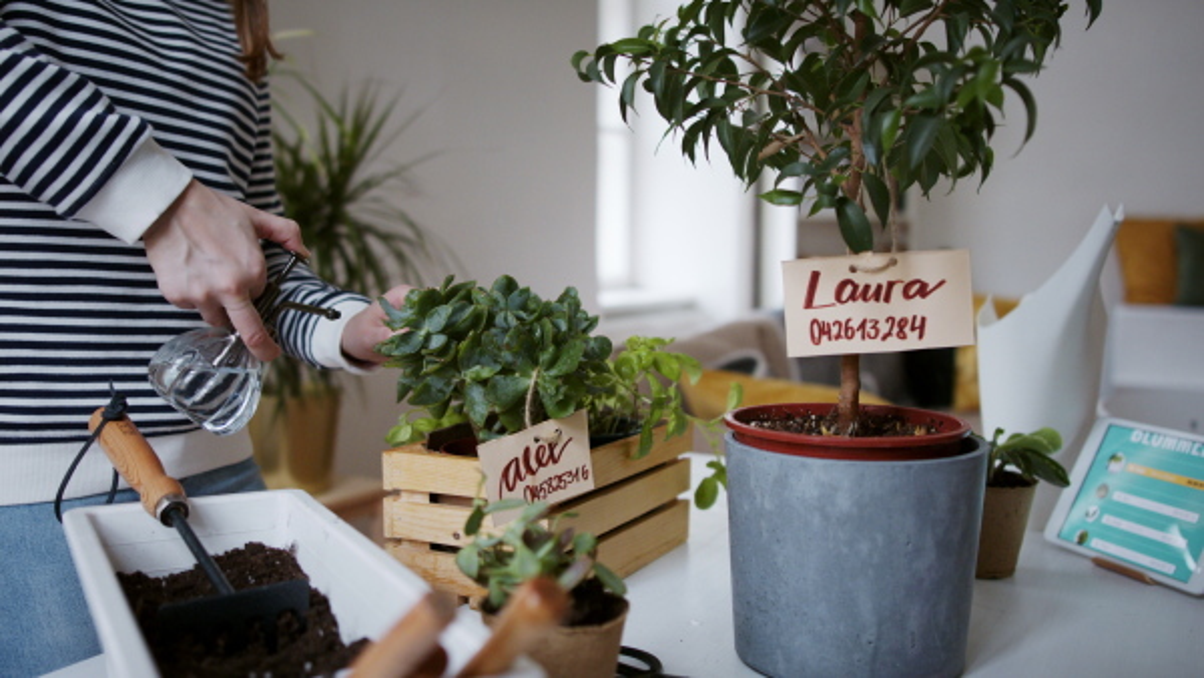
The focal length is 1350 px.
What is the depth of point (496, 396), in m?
1.225
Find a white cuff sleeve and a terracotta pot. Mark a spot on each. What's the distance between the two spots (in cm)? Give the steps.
White cuff sleeve: pixel (137, 191), depth ≈ 119.0 cm
Terracotta pot: pixel (845, 444), depth ≈ 109.7 cm
Offset across the image ≈ 64.4 cm
Depth offset = 119.0 - 109.7 = 9.3 cm
Straight-line distance = √(offset across the image² + depth offset²) = √(64.4² + 9.3²) = 65.1 cm
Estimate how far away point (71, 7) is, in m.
1.418
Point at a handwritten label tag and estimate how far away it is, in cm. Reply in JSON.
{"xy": [877, 303], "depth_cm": 115.8}
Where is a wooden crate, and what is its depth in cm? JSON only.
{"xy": [605, 510], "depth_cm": 133.8}
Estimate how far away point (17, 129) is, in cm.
120.5
